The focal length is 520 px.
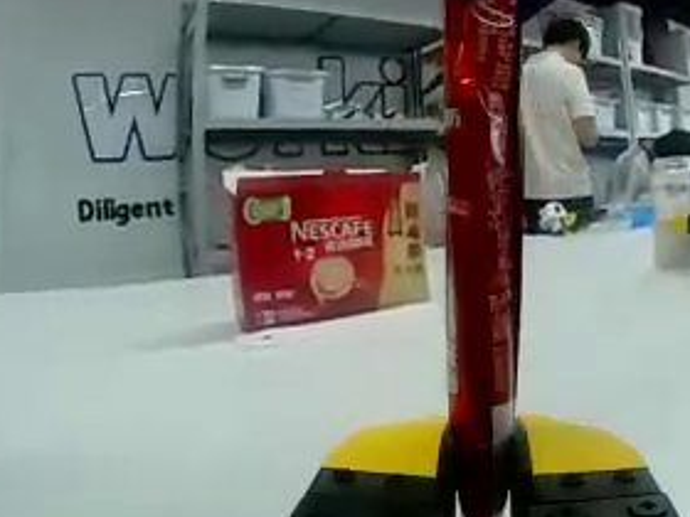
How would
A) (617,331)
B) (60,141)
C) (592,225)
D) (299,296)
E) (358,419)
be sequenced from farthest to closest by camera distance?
(60,141), (592,225), (299,296), (617,331), (358,419)

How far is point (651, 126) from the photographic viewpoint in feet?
11.607

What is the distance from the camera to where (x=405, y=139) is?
9.933 ft

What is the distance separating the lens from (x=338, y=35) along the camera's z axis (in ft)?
8.899

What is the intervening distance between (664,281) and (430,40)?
2638 millimetres

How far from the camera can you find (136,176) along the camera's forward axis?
8.405ft

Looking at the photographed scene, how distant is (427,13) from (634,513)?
363.2cm

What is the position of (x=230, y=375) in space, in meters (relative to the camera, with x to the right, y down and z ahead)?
(-0.104, 0.102, 0.441)

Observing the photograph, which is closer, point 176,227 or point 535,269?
point 535,269

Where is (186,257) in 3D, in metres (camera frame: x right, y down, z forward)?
(-0.858, 0.015, 2.695)

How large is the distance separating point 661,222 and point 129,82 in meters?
2.604

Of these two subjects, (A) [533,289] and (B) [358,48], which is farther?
(B) [358,48]

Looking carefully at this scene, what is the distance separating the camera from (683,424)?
0.760 feet

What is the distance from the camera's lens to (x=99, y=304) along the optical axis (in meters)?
0.830

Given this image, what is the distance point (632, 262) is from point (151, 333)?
0.732 m

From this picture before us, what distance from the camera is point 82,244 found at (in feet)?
8.099

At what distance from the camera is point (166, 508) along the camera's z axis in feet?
0.752

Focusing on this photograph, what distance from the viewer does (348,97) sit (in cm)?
303.3

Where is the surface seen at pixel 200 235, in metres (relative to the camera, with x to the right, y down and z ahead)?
(-0.610, -0.080, 2.121)

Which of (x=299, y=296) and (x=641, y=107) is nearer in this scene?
(x=299, y=296)

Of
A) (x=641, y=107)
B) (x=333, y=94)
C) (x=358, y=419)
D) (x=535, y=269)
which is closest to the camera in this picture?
(x=358, y=419)

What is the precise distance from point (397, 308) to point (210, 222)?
1812 mm

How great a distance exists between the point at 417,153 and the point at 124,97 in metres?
1.837
